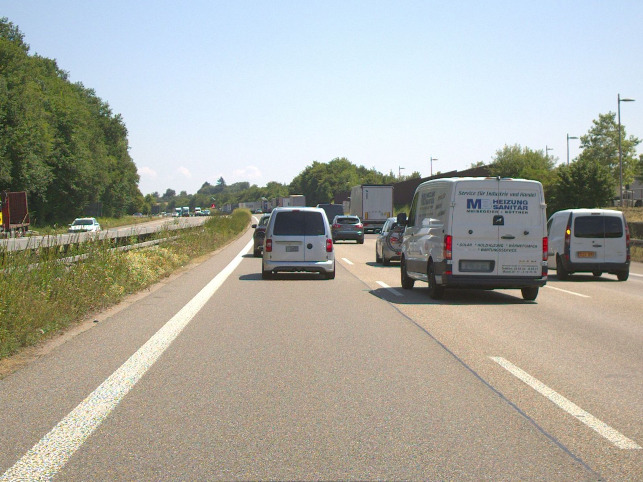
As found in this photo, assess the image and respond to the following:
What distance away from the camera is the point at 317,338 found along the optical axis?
1760 centimetres

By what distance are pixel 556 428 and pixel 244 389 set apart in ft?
10.3

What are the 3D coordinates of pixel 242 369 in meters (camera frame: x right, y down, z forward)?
(-0.81, 1.30, 13.99)

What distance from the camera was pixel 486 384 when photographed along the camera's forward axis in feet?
42.7

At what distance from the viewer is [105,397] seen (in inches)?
463

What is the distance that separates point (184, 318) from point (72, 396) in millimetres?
8835

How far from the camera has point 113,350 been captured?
15.8 metres

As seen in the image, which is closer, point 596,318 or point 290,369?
point 290,369

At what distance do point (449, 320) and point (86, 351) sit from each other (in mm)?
6805

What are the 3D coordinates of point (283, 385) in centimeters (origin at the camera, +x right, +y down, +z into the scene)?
(-36, 135, 1290)

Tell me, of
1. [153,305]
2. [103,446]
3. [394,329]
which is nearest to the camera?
[103,446]

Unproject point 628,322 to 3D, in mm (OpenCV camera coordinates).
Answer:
(4629, 1219, 20821)

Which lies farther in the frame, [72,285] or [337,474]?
[72,285]

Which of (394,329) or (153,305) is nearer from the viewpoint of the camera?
(394,329)

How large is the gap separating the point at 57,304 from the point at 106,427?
8.59 m

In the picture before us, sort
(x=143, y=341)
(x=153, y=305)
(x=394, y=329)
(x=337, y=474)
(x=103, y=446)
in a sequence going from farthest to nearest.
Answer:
(x=153, y=305) → (x=394, y=329) → (x=143, y=341) → (x=103, y=446) → (x=337, y=474)

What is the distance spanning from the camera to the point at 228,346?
53.9ft

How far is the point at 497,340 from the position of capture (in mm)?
17364

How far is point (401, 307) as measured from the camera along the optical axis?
24.0 meters

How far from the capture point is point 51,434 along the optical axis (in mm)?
9644

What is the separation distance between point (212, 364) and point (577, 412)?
4.48m

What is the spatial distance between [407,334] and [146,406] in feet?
24.1

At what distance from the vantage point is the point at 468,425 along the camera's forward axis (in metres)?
10.4
